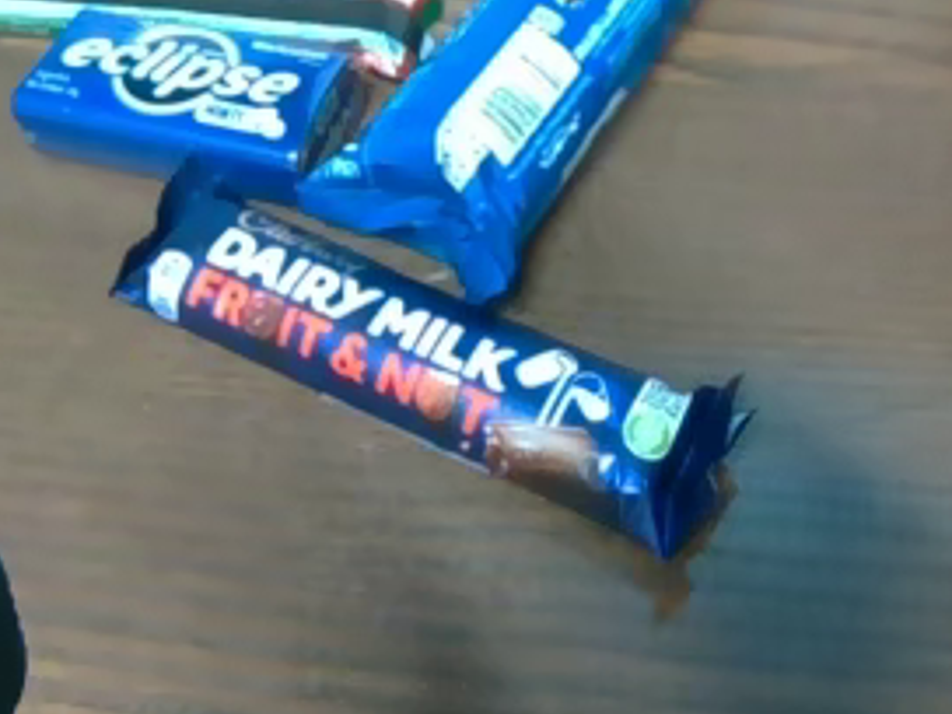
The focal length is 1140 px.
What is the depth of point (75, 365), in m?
0.257
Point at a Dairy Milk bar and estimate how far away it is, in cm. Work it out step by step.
Pixel: (435, 372)
Opposite edges: (157, 214), (720, 481)
Size in the image = sqrt((720 - 157)^2 + (481 - 214)^2) = 623 px
Physical size: about 13.8 cm
Distance = focal length * physical size / size in the image = 1140 * 13.8 / 623 = 25.3 cm
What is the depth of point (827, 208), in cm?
28.6
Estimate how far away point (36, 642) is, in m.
0.217
